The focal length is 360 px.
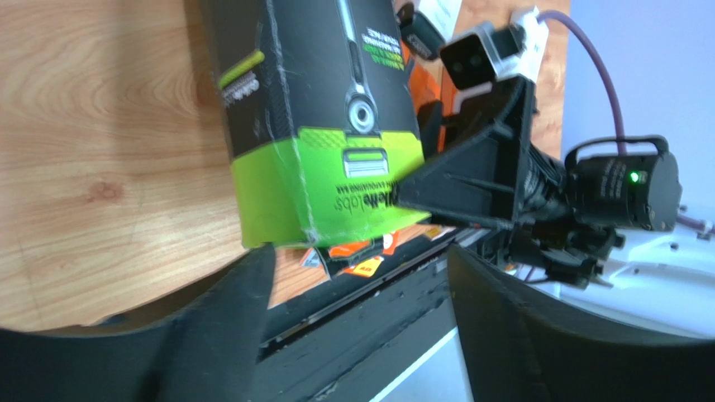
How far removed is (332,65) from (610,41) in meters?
0.718

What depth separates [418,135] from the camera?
0.216 m

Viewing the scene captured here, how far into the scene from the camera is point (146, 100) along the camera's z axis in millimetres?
207

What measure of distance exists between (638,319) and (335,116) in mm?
857

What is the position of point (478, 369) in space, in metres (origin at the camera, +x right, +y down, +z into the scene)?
(0.034, 0.049, 0.107)

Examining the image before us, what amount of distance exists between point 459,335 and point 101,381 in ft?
0.349

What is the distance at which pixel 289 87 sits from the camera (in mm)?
158

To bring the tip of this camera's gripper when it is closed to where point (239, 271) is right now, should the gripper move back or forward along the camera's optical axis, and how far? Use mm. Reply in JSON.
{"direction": "back", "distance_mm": 43}

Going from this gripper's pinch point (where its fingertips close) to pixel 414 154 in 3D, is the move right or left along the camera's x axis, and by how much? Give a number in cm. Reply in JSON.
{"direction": "right", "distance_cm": 3.1}

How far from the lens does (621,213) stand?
0.824 feet

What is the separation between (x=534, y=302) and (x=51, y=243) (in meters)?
0.226

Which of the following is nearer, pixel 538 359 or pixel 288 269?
pixel 538 359

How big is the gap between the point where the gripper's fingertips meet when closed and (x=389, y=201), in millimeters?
48

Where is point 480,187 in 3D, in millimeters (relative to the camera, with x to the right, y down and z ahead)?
(73, -11, 225)

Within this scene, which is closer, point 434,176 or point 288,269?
point 434,176

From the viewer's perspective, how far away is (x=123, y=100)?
19.9cm

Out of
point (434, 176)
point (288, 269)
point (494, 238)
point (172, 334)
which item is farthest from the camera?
point (494, 238)

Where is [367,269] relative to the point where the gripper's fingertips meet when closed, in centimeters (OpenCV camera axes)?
(0.6, 4.4, 20.0)

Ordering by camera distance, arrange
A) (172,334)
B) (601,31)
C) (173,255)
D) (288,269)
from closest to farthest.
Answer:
(172,334) → (173,255) → (288,269) → (601,31)

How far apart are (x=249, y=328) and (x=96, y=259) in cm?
14.3

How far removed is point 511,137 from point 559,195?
0.099 m

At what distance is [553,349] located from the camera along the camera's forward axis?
0.066 meters

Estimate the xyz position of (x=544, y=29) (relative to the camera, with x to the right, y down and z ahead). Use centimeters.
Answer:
(25.4, -24.4, 50.0)

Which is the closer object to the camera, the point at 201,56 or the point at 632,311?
the point at 201,56

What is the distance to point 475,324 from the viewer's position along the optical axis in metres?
0.110

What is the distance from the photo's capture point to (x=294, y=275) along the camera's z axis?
11.79 inches

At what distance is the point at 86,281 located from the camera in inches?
7.81
